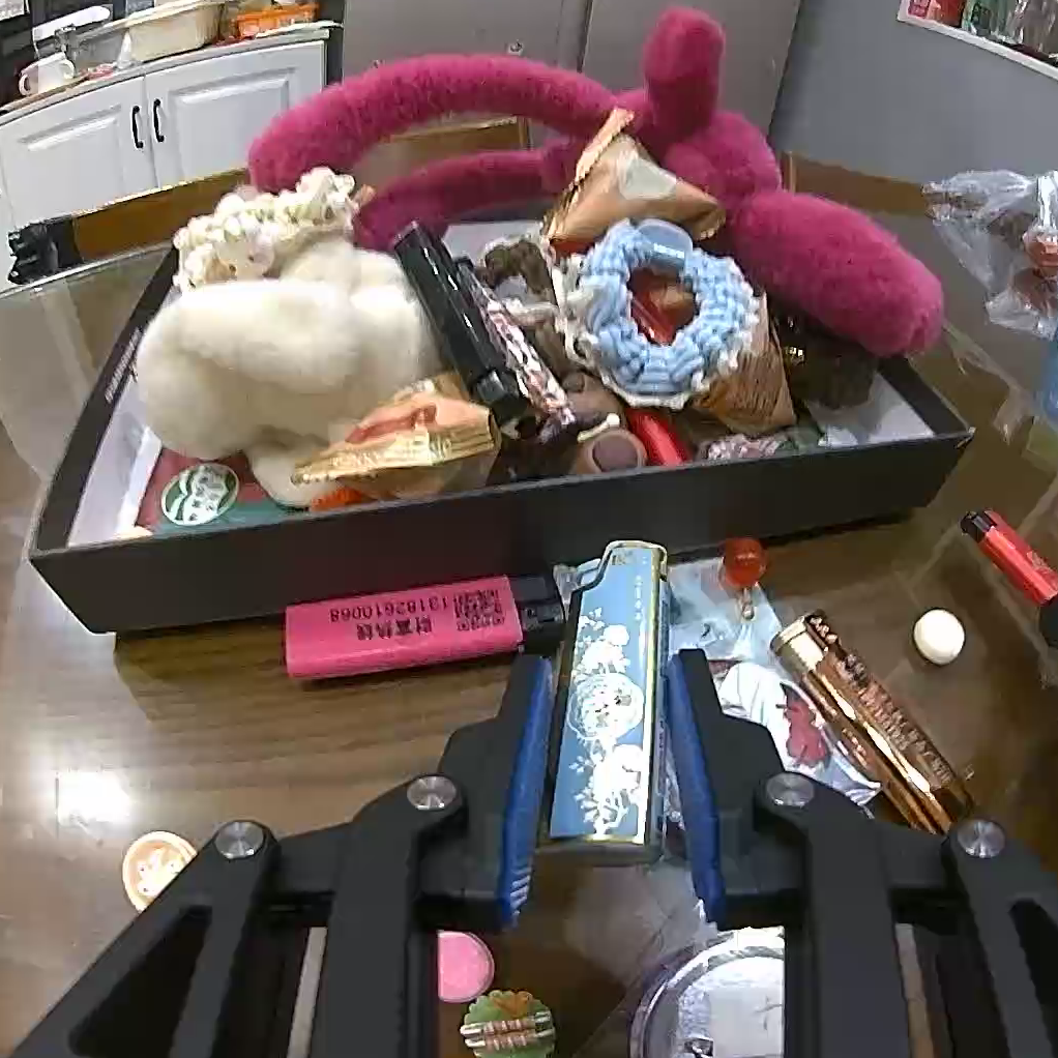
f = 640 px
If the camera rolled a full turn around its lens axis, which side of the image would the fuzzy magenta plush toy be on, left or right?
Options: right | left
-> right
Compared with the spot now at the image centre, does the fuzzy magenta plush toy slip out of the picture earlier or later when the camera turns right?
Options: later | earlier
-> later
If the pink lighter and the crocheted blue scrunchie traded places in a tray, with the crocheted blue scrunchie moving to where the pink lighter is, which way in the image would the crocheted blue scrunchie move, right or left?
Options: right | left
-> left
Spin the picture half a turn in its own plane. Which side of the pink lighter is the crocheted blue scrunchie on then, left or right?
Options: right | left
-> left
